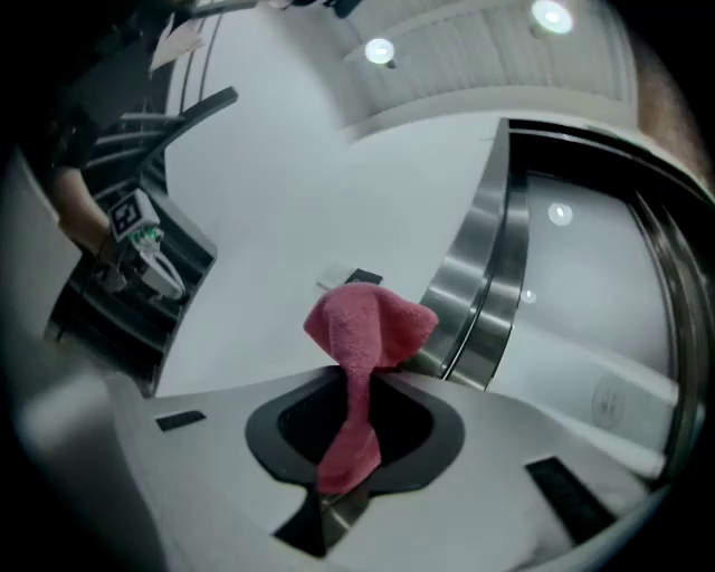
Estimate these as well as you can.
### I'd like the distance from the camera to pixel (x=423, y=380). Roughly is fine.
about 3 inches

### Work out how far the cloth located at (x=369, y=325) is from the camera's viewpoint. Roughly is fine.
about 4 inches

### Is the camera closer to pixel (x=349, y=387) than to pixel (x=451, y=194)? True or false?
true

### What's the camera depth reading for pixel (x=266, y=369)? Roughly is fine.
about 13 inches

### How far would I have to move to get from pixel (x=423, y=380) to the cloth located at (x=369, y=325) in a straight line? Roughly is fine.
about 2 inches

